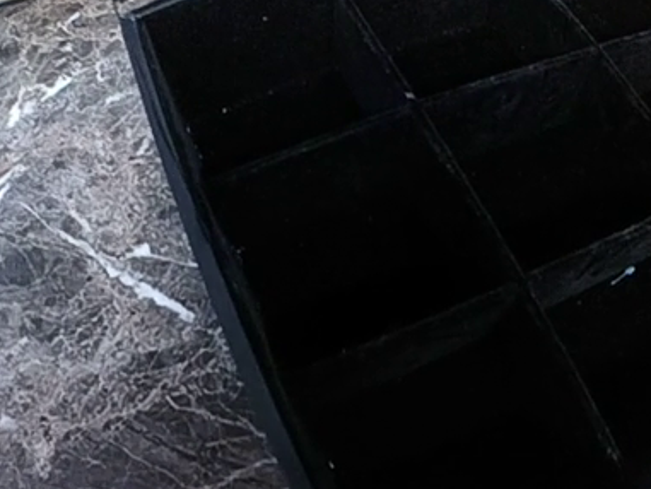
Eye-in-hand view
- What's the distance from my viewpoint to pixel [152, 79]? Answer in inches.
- In this image, the depth of pixel [152, 79] is roughly 7.8 in.
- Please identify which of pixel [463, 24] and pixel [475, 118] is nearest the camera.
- Of pixel [463, 24] and pixel [475, 118], the lower depth value goes to pixel [475, 118].
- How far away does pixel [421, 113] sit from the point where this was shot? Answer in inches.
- The range from the camera to pixel [421, 113] is 8.1 in.
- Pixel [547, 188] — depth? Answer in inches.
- The camera is separated from pixel [547, 188] by 9.2 in.
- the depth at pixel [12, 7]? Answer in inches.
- Looking through the camera, pixel [12, 7] is about 13.3 in away.
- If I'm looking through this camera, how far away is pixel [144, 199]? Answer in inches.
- The camera sees pixel [144, 199] at a depth of 10.4 in.
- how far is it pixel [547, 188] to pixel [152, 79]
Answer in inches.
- The real-world distance between pixel [547, 188] and pixel [152, 79] is approximately 6.4 in.
